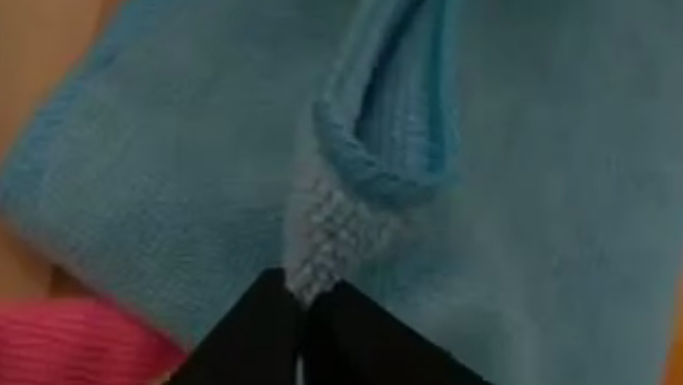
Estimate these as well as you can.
1. I need the actual distance from the point at column 11, row 120 to the point at column 407, row 338, not the on-screen one.
1) 18 cm
2) 10 cm
2
2. I need the actual distance from the point at column 657, row 327 to the point at column 668, row 251, not the on-screen one. Give it in centimeters. Roughly is fine.
2 cm.
3. I need the actual distance from the point at column 438, row 325 to the point at column 105, row 125, not the on-screen one.
1) 8 cm
2) 20 cm
3) 12 cm
1
4. Is it more than 7.6 cm from the camera to the point at column 657, row 327?
1) No
2) Yes
2
5. How far from the camera would you say the point at column 105, row 125 is?
1) 13 cm
2) 25 cm
1
